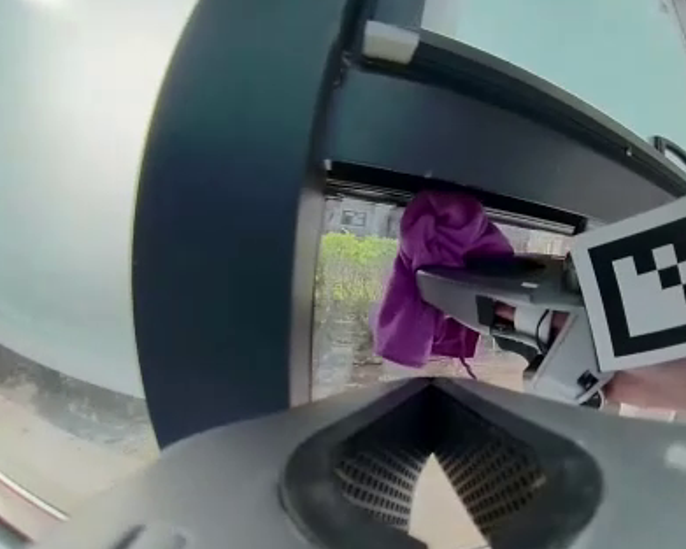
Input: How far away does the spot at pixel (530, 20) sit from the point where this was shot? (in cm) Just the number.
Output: 17.0
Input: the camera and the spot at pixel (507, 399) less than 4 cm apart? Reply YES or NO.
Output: NO
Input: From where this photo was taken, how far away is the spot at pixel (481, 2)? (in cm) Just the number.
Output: 17.2
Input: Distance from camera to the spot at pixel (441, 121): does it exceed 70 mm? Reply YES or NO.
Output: YES
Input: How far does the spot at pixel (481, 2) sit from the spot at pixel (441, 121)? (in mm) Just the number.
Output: 205
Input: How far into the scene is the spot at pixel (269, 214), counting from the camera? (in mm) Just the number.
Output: 115
